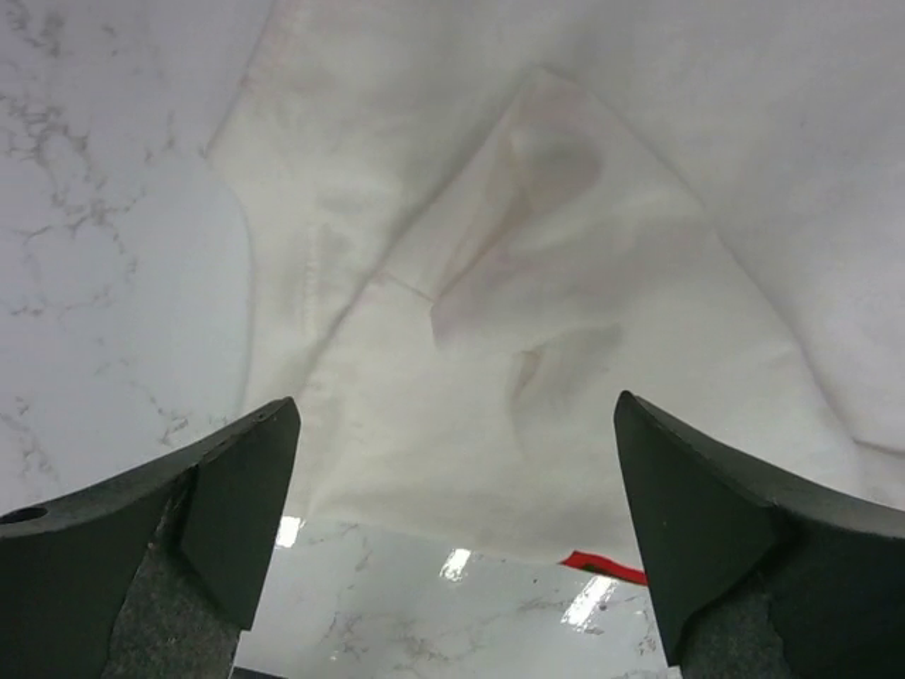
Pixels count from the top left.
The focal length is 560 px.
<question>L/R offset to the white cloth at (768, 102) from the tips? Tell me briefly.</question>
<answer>Looks like 10.1 cm to the right.</answer>
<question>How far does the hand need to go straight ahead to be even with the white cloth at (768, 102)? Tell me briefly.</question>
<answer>9.1 cm or so.</answer>
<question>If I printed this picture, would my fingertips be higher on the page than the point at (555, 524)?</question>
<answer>Yes.</answer>
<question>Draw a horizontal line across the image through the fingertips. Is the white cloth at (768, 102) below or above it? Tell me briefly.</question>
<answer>The white cloth at (768, 102) appears above the fingertips in the image.</answer>
